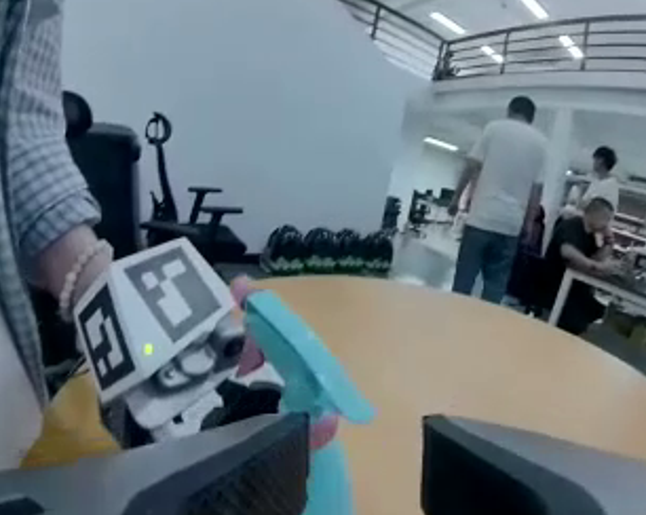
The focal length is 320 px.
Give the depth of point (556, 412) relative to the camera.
About 0.36 metres.
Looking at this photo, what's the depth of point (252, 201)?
Somewhere near 2.74 metres.
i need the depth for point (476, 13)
Roughly 3.50 metres.
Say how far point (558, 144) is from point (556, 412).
Straight line: 4.00 metres.
